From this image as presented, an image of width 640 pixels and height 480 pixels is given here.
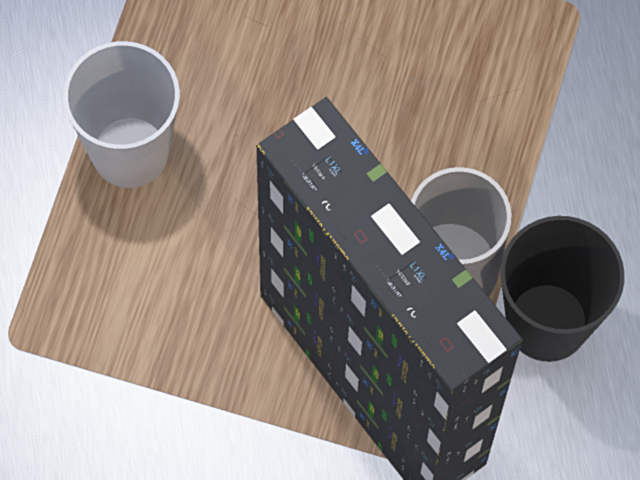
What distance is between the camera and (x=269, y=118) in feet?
6.348

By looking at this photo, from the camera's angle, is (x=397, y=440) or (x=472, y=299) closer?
(x=472, y=299)

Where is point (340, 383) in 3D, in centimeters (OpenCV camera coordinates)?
(1.4, 10.0, 183.0)

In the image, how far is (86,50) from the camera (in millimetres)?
1953

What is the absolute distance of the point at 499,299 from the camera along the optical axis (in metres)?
1.892

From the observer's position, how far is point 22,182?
1.917 meters

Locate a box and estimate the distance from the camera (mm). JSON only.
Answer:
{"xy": [379, 300], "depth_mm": 1575}

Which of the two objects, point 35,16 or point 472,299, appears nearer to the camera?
point 472,299

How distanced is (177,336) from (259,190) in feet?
0.767

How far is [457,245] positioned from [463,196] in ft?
0.201

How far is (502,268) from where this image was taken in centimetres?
178.5

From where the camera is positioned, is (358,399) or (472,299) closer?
(472,299)

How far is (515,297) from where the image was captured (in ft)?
6.164

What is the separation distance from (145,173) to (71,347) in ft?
0.444

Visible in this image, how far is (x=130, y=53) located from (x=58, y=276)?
0.174 m

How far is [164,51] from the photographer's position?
1.952m

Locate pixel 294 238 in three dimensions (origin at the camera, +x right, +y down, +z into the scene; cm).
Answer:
(-1.6, -0.1, 167.4)

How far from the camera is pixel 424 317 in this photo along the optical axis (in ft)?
5.154
